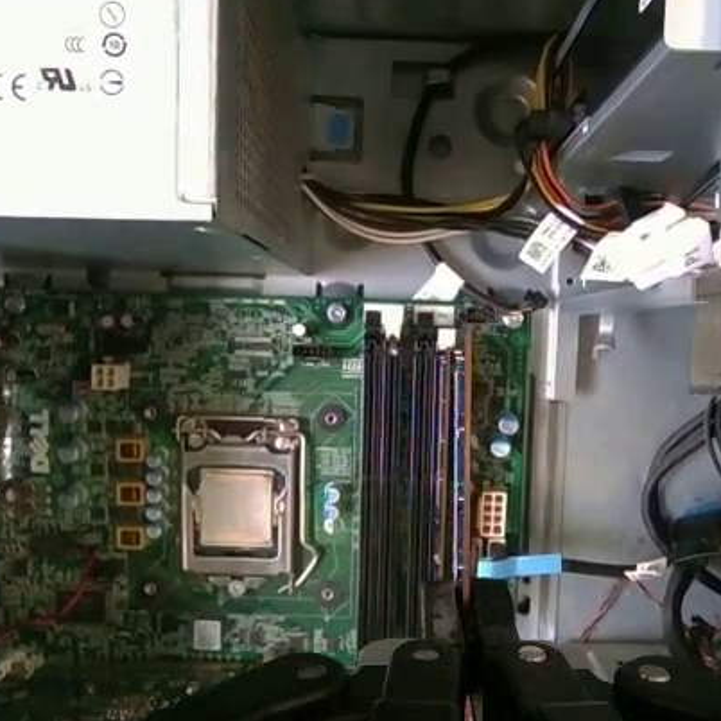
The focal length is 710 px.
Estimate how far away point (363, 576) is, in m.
0.294
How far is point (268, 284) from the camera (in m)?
0.296
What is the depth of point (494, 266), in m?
0.301
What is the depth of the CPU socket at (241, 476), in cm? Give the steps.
Real span ≈ 6.7 cm
Opposite edges: (241, 416), (241, 576)
Apparent span = 576 − 416 = 160 px
Distance = focal length × real span ÷ apparent span = 710 × 6.7 ÷ 160 = 29.7 cm
